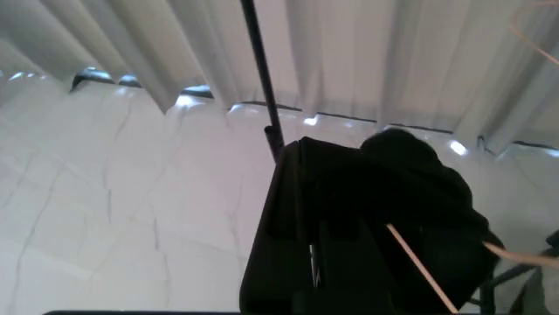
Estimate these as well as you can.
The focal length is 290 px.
- Give me the depth of pixel [46, 219]. Give it in m. Roughly is fine.
- Approx. 1.6 meters.
- Give me the depth of pixel [86, 290]. Give it in m. Roughly is fine.
- Approx. 1.3 meters.
- Give me the depth of pixel [264, 31]. Give it in m. Roughly is fine.
- Approx. 1.3 meters.
- Give me the depth of pixel [179, 171]. Give it in m. Roughly is fine.
- Approx. 1.6 meters.
